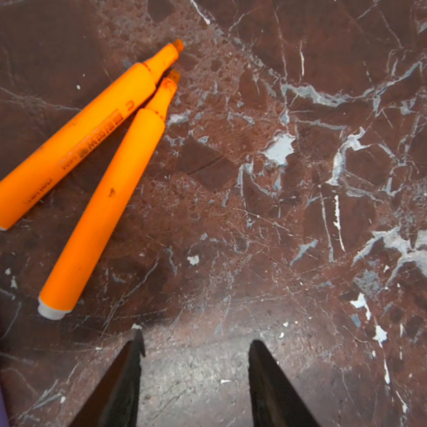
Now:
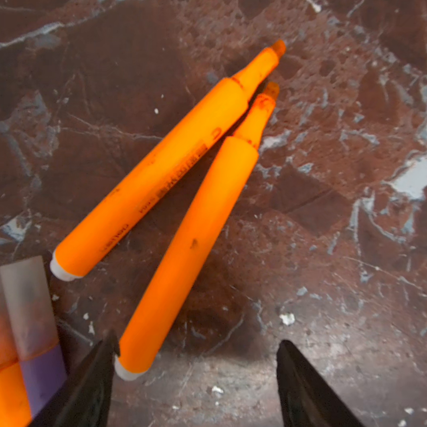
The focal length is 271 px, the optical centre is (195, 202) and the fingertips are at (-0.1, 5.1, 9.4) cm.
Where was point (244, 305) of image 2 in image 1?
[158, 251]
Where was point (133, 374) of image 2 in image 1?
[58, 312]
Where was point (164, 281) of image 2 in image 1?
[87, 227]
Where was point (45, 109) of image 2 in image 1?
out of view
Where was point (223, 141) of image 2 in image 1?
[136, 113]
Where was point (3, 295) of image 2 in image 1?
out of view
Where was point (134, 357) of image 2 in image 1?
[59, 296]
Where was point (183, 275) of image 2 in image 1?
[104, 221]
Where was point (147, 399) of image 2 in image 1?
[70, 344]
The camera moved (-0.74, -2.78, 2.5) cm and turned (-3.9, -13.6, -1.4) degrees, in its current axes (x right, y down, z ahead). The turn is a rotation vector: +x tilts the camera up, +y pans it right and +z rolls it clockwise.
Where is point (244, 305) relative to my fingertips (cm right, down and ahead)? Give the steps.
Same point in image 1: (158, 251)
Lens distortion: small
Without the rotation = (158, 251) rotated by (3.9, 13.6, 1.4) degrees = (222, 232)
Parallax in y = 232 − 305 = -73 px
Pixels from centre = 232 − 202 = 30 px
Depth = (focal length × move down − pixels from centre × move ahead) / parallax = (271 × (-2.78) − 30 × 2.5) / (-73) = (-753.38 − 75) / (-73) = -828.38 / (-73) = 11.3 cm
Right of the camera ≈ 2.1 cm
Down from the camera ≈ 4.0 cm
From the fingertips = (right, down, depth) − fingertips = (2.1, 4.0, 11.3) − (-0.1, 5.1, 9.4) = (2.2, -1.1, 1.9) cm
Between the fingers? no
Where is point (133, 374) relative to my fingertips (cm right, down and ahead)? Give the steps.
Same point in image 1: (58, 312)
Lens distortion: small
Without the rotation = (58, 312) rotated by (3.9, 13.6, 1.4) degrees = (131, 281)
Parallax in y = 281 − 374 = -93 px
Pixels from centre = 281 − 202 = 79 px
Depth = (focal length × move down − pixels from centre × move ahead) / parallax = (271 × (-2.78) − 79 × 2.5) / (-93) = (-753.38 − 197.5) / (-93) = -950.88 / (-93) = 10.2 cm
Right of the camera ≈ -2.3 cm
Down from the camera ≈ 6.1 cm
From the fingertips = (right, down, depth) − fingertips = (-2.3, 6.1, 10.2) − (-0.1, 5.1, 9.4) = (-2.2, 1.0, 0.8) cm
Between the fingers? maybe
